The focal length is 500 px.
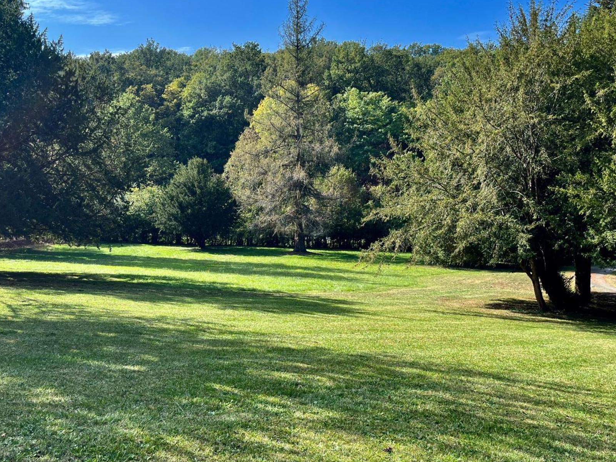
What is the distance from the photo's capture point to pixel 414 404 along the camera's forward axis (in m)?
6.04

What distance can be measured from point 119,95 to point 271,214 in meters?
41.1

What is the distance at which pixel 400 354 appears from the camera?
9313mm

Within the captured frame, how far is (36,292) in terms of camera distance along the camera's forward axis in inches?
649

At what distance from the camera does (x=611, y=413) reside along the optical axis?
6.39 m

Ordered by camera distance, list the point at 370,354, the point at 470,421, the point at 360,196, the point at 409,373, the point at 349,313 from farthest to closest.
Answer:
the point at 360,196 > the point at 349,313 > the point at 370,354 > the point at 409,373 > the point at 470,421

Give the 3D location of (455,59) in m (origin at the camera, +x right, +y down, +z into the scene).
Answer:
(6.73, -7.87, 22.59)

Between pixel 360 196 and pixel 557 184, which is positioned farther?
pixel 360 196

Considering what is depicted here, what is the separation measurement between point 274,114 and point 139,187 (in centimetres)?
1496

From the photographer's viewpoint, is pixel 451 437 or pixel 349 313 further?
pixel 349 313

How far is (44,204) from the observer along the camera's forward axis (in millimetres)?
20786

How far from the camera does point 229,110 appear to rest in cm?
7175

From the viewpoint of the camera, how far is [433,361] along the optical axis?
8819mm

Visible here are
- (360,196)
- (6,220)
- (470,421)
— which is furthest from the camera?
(360,196)

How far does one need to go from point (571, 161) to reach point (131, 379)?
14996 millimetres

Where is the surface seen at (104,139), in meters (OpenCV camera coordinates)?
(-9.82, -4.42, 23.72)

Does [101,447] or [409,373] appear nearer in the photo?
[101,447]

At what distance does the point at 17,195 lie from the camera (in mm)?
19692

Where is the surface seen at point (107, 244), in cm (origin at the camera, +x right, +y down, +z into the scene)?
(-1906, 130, 4703)

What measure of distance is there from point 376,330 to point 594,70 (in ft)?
41.4

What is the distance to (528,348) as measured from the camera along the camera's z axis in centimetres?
1094

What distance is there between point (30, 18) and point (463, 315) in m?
23.7

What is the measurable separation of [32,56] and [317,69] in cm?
2566
